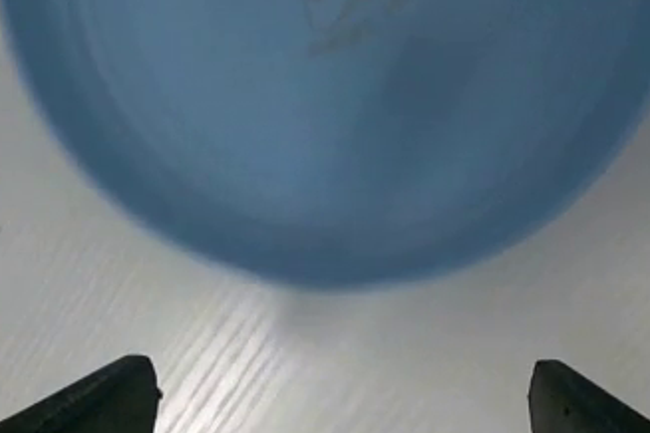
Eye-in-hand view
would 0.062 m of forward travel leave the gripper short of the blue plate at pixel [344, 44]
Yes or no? yes
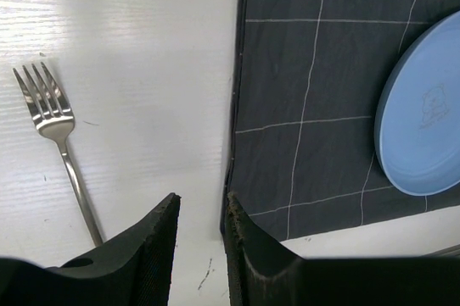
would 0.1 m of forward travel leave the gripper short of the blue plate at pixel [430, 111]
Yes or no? yes
